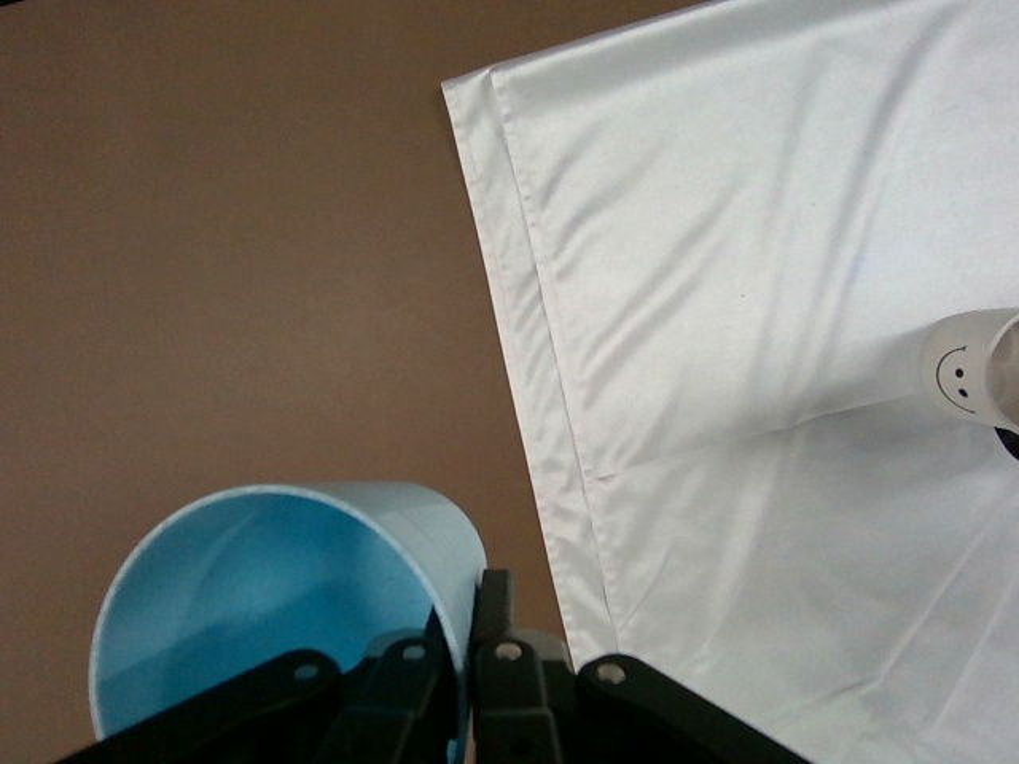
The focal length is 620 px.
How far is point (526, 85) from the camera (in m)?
0.498
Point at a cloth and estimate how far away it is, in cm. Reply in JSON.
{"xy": [737, 199], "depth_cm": 49.6}
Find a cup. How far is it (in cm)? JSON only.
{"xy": [972, 350], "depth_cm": 43.0}
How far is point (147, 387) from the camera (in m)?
0.551
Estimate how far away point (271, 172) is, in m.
0.525
